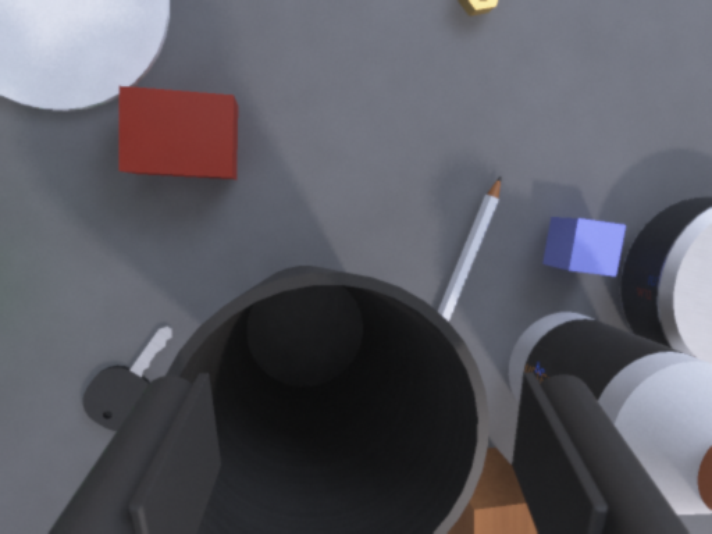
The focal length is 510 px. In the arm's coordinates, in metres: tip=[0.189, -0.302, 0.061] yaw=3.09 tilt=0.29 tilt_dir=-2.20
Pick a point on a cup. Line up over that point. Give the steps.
Cup: at (338, 409)
Going straight down, the gripper lands at: (319, 301)
Gap right in the picture ≈ 0.005 m
Gap up in the picture ≈ -0.041 m
Picture right, in the arm's axes = (cos(yaw), sin(yaw)) = (cos(3.09), sin(3.09)) = (-0.999, 0.052)
Picture up, in the arm's axes = (-sin(yaw), cos(yaw)) = (-0.052, -0.999)
Move = gap right * picture right + gap up * picture up = 0.005 * (-0.999, 0.052) + (-0.041) * (-0.052, -0.999) = (-0.003, 0.041) m
Target = tip + move = (0.189, -0.302) + (-0.003, 0.041) = (0.186, -0.261) m
Length of the move = sqrt((-0.003)^2 + 0.041^2) = 0.041 m
Lined up before the move (within 0.02 m)? 0.041 >= 0.02, so no
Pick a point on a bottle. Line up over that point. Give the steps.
Bottle: at (634, 397)
Going straight down, the gripper lands at: (319, 301)
Gap right in the picture ≈ 0.102 m
Gap up in the picture ≈ -0.023 m
Picture right, in the arm's axes = (cos(yaw), sin(yaw)) = (cos(3.09), sin(3.09)) = (-0.999, 0.052)
Picture up, in the arm's axes = (-sin(yaw), cos(yaw)) = (-0.052, -0.999)
Move = gap right * picture right + gap up * picture up = 0.102 * (-0.999, 0.052) + (-0.023) * (-0.052, -0.999) = (-0.101, 0.028) m
Target = tip + move = (0.189, -0.302) + (-0.101, 0.028) = (0.088, -0.274) m
Length of the move = sqrt((-0.101)^2 + 0.028^2) = 0.105 m
Lined up before the move (within 0.02 m)? 0.105 >= 0.02, so no
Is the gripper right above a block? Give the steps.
Block: at (177, 132)
Going straight down, the gripper lands at: (319, 301)
Gap right in the picture ≈ -0.056 m
Gap up in the picture ≈ 0.072 m
Picture right, in the arm's axes = (cos(yaw), sin(yaw)) = (cos(3.09), sin(3.09)) = (-0.999, 0.052)
Picture up, in the arm's axes = (-sin(yaw), cos(yaw)) = (-0.052, -0.999)
Move = gap right * picture right + gap up * picture up = -0.056 * (-0.999, 0.052) + 0.072 * (-0.052, -0.999) = (0.052, -0.075) m
Target = tip + move = (0.189, -0.302) + (0.052, -0.075) = (0.241, -0.377) m
Length of the move = sqrt(0.052^2 + (-0.075)^2) = 0.091 m
Lined up (within 0.02 m)? 0.091 >= 0.02, so no
